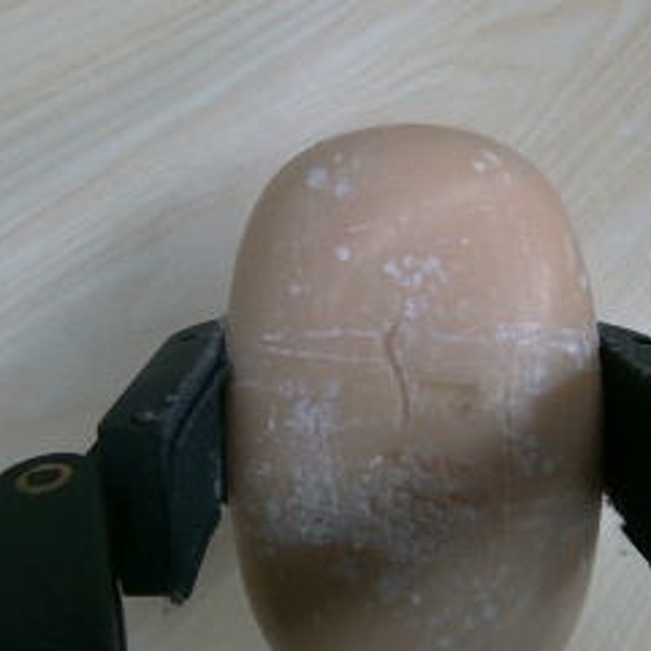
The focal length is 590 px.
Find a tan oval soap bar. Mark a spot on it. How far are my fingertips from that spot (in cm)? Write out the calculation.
Where the fingertips would meet: at (408, 359), depth: about 11.2 cm
Tan oval soap bar: at (416, 408), depth: about 7.8 cm
Ahead = object depth - fingertip depth = 7.8 - 11.2 = -3.4 cm
Right of the fingertips: about -0.2 cm
Down from the fingertips: about 0.4 cm
Total distance = sqrt(ahead^2 + right^2 + down^2) = sqrt((-3.4)^2 + (-0.2)^2 + 0.4^2) = 3.4 cm
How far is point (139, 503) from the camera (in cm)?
6.8
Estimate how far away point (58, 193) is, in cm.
16.2
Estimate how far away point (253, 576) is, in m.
0.08
